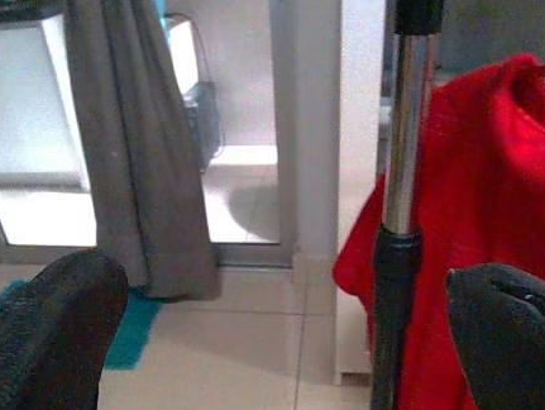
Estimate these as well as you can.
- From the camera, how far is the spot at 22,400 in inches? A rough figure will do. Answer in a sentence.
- Along the camera's viewing axis, the spot at 22,400 is 2 inches out.
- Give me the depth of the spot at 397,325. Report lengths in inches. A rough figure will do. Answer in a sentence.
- Along the camera's viewing axis, the spot at 397,325 is 14 inches out.
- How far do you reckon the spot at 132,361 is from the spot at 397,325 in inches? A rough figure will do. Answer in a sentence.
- The spot at 132,361 and the spot at 397,325 sit about 39 inches from each other.
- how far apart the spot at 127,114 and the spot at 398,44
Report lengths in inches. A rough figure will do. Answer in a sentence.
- The Euclidean distance from the spot at 127,114 to the spot at 398,44 measures 36 inches.
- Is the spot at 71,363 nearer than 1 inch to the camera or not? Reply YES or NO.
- NO
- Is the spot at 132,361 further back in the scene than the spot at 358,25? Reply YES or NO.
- YES
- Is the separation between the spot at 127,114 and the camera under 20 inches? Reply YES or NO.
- NO
